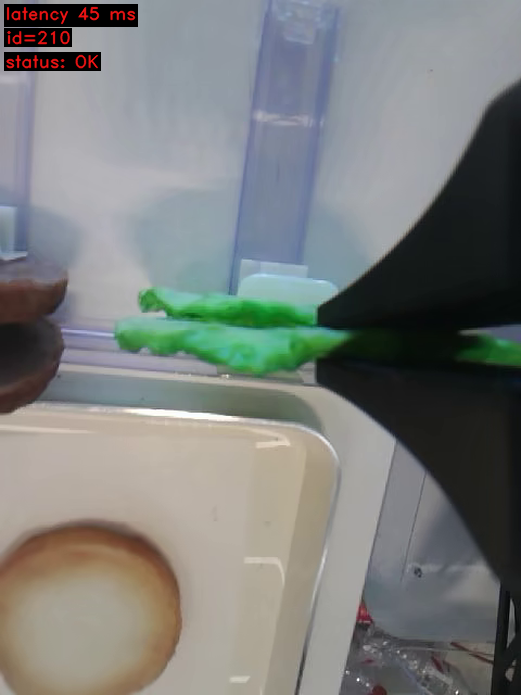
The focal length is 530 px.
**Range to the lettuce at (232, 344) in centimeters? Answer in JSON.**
{"answer_cm": 11.9}

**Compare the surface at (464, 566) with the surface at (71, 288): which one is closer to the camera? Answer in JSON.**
{"answer": "surface at (71, 288)"}

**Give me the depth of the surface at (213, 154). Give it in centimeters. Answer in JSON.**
{"answer_cm": 23.8}

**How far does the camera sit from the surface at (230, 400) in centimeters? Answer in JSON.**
{"answer_cm": 26.6}

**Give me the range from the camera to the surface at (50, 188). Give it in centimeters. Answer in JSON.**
{"answer_cm": 23.1}

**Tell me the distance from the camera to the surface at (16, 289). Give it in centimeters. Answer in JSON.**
{"answer_cm": 16.2}

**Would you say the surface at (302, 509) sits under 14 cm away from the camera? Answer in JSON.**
{"answer": false}

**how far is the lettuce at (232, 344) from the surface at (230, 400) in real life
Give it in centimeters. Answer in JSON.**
{"answer_cm": 15.0}

